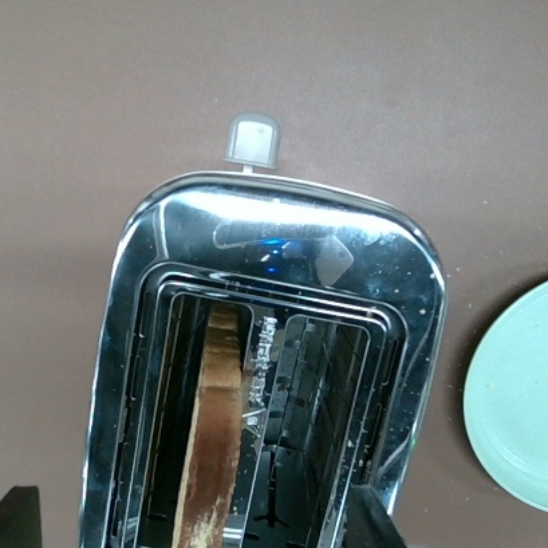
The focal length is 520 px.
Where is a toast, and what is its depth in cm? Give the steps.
Position in the image: (209, 456)
Opposite edges: (187, 447), (238, 456)
Size in pixels = √((238 - 187)² + (456 - 447)²) = 52 px
Real size ≈ 2.0 cm
Distance = focal length × real size / size in pixels = 520 × 2.0 / 52 = 20.0 cm
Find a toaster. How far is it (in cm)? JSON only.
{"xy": [257, 401], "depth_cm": 23.5}
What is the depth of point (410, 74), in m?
0.37
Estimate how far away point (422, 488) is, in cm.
43.3
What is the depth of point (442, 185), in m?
0.38
